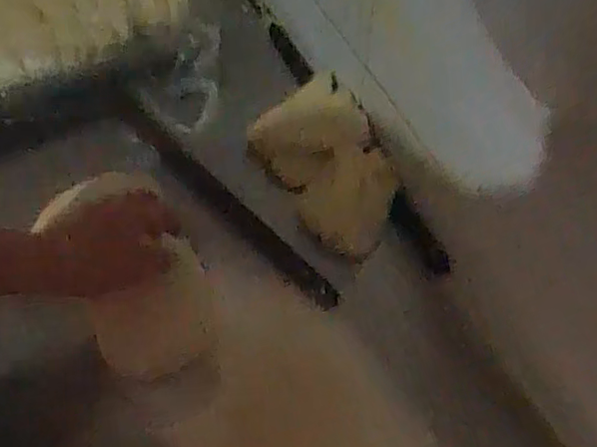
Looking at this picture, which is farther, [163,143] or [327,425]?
[163,143]

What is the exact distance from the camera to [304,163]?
2.265 ft

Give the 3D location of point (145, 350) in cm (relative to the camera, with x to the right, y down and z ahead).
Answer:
(-15.9, 13.2, 59.9)

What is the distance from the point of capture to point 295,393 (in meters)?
0.598

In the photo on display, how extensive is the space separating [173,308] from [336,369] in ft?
0.608

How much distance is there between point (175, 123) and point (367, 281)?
1.065 ft

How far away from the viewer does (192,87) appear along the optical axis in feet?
2.498

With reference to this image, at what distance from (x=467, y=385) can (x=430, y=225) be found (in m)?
0.178

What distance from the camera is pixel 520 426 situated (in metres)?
0.537

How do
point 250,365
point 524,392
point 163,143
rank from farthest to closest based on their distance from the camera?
point 163,143 → point 250,365 → point 524,392

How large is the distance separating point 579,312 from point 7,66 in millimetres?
744

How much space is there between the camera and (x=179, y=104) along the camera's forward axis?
0.756 meters

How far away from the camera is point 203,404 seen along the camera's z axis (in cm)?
58.9

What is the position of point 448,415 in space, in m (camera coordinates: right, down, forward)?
(0.147, 0.188, 0.563)

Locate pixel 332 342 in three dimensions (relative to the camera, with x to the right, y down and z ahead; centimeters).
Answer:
(3.7, 12.9, 62.3)

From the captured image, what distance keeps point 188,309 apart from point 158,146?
0.233 metres

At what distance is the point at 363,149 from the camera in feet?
2.234

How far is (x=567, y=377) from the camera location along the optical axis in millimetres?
541

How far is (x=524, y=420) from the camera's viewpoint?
1.763 ft

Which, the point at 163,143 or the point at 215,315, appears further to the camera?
the point at 163,143

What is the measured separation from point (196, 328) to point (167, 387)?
0.216 ft

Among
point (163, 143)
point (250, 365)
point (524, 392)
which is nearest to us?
point (524, 392)

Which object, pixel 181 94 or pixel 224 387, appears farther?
pixel 181 94
